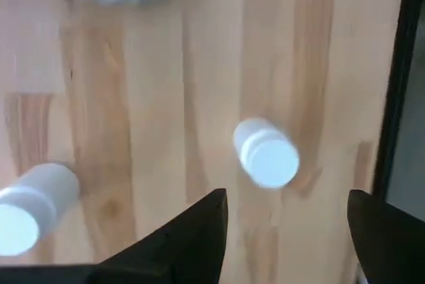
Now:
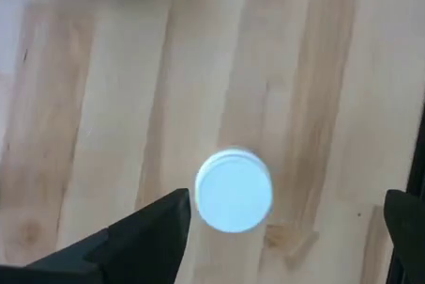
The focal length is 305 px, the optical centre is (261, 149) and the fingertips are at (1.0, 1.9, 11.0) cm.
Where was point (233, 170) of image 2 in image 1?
[271, 148]
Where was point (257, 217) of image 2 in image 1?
[290, 176]
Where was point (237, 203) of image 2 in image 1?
[276, 169]
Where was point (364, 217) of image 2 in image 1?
[352, 153]
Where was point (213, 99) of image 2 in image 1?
[231, 80]
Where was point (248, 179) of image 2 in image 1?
[281, 152]
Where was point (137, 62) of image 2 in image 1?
[164, 62]
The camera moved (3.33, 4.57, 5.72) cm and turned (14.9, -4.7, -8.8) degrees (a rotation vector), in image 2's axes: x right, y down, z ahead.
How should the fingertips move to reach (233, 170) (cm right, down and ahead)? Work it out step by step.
Same point in image 1: (271, 148)
Lens distortion: small
Without the rotation = (271, 148) rotated by (-14.9, 4.7, 8.8) degrees = (291, 233)
Shift in y = 233 - 170 = 63 px
Pixels from centre = 233 - 149 = 84 px
Depth = (focal length * move down - pixels from centre * move ahead) / shift = (305 * 4.57 - 84 * 5.72) / 63 = (1393.85 - 480.48) / 63 = 913.37 / 63 = 14.5 cm
Right of the camera = (x - centre x) * depth / focal length = (233 - 261) * 14.5 / 305 = -1.3 cm
Down from the camera = (y - centre y) * depth / focal length = (170 - 149) * 14.5 / 305 = 1.0 cm
Offset = (right, down, depth) - fingertips = (-1.3, 1.0, 14.5) - (1.0, 1.9, 11.0) = (-2.3, -0.9, 3.5) cm
Between the fingers? no
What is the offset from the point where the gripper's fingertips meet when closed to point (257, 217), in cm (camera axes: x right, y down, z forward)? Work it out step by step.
Same point in image 1: (290, 176)
Lens distortion: small
Without the rotation = (290, 176) rotated by (-14.9, 4.7, 8.8) degrees = (307, 267)
Shift in x = 307 - 257 = 50 px
Pixels from centre = 307 - 261 = 46 px
Depth = (focal length * move right - pixels from centre * move ahead) / shift = (305 * 3.33 - 46 * 5.72) / 50 = (1015.65 - 263.12) / 50 = 752.53 / 50 = 15.1 cm
Right of the camera = (x - centre x) * depth / focal length = (257 - 261) * 15.1 / 305 = -0.2 cm
Down from the camera = (y - centre y) * depth / focal length = (217 - 149) * 15.1 / 305 = 3.4 cm
Offset = (right, down, depth) - fingertips = (-0.2, 3.4, 15.1) - (1.0, 1.9, 11.0) = (-1.2, 1.5, 4.1) cm
Between the fingers? no
